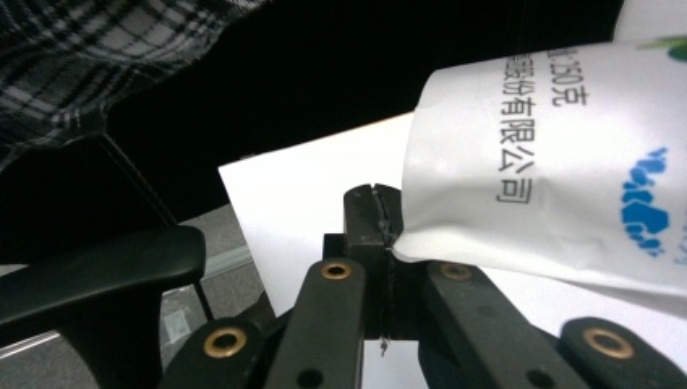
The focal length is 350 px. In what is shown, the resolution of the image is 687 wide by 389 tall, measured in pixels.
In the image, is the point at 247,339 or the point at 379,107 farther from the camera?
the point at 379,107

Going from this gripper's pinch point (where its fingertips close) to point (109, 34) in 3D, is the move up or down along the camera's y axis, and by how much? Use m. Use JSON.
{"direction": "up", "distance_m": 0.073}

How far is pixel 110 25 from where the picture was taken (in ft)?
0.468

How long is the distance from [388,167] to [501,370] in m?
0.337

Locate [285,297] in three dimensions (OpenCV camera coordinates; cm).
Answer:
(-4.0, 7.2, 24.6)

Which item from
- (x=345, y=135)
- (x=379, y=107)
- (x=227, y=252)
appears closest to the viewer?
(x=345, y=135)

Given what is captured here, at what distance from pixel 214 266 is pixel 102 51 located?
1141mm

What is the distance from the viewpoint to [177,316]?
3.580 feet

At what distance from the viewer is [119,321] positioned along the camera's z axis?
1.224ft

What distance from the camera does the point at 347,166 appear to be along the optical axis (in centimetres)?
39.3

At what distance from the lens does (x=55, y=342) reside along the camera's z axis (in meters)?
1.096

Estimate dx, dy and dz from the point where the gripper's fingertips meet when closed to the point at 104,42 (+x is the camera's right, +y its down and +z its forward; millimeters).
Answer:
(-109, -70, 35)

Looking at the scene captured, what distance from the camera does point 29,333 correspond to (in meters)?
0.330

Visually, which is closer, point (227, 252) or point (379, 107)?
point (379, 107)

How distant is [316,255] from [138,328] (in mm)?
259

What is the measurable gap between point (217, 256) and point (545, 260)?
1.250m

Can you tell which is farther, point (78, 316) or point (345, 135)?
point (345, 135)

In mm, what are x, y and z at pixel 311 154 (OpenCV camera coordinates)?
(-37, -47, 426)

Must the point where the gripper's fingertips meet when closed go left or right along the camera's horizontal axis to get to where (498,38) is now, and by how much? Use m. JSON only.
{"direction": "right", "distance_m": 0.372}

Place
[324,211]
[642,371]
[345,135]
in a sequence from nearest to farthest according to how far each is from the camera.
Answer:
[642,371]
[324,211]
[345,135]

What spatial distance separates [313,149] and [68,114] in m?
0.283

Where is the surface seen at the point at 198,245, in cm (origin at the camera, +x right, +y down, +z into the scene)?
(-16.0, 5.7, 39.0)

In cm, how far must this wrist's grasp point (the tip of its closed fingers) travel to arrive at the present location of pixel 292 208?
23.2

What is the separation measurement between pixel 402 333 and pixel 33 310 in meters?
0.395

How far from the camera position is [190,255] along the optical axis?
1.228 feet

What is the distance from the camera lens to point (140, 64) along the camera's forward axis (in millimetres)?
166

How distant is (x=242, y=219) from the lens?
33.1cm
